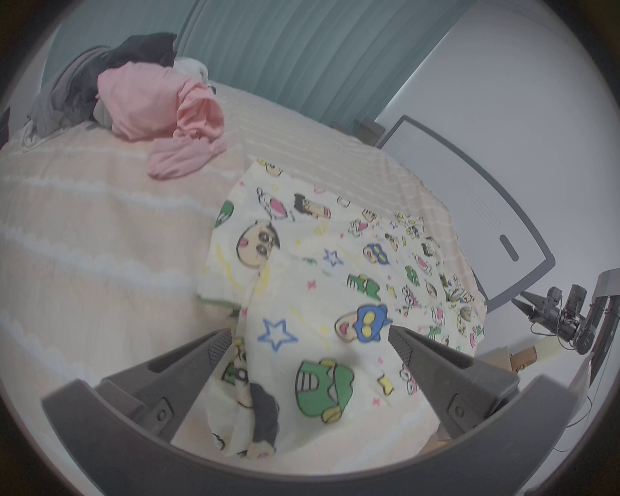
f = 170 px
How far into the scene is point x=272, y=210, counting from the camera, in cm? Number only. 19.0
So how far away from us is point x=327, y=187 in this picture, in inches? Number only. 12.7
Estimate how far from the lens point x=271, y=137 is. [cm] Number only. 36.9
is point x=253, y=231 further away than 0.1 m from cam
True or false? true
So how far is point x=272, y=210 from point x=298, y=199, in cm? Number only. 6.0
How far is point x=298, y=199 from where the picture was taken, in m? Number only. 0.236
